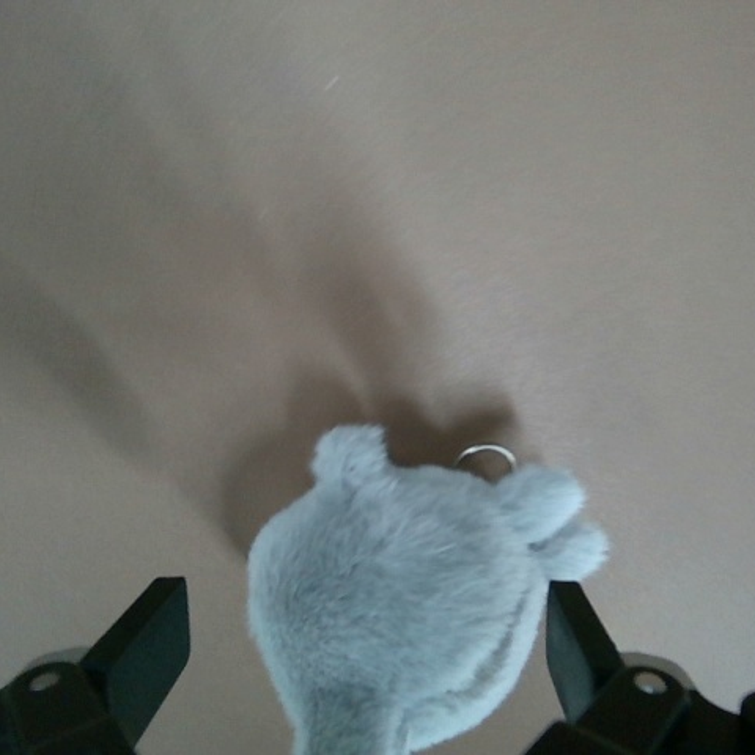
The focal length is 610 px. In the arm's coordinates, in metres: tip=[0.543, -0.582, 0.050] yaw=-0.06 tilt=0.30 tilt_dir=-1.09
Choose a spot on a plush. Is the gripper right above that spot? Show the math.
Plush: pixel (401, 604)
Spot straight below the gripper: (367, 614)
Offset right in the image ≈ 0.009 m
Offset up in the image ≈ 0.008 m
Image right, in the arm's axes = (cos(yaw), sin(yaw)) = (cos(-0.06), sin(-0.06)) = (0.998, -0.060)
Image up, in the arm's axes = (-sin(yaw), cos(yaw)) = (0.060, 0.998)
Move = offset right × image right + offset up × image up = 0.009 × (0.998, -0.060) + 0.008 × (0.060, 0.998) = (0.009, 0.007) m
Target = tip + move = (0.543, -0.582) + (0.009, 0.007) = (0.552, -0.575) m
Distance to move = √(0.009² + 0.007²) = 0.011 m
Lined up (within 0.02 m)? 0.011 < 0.02, so yes
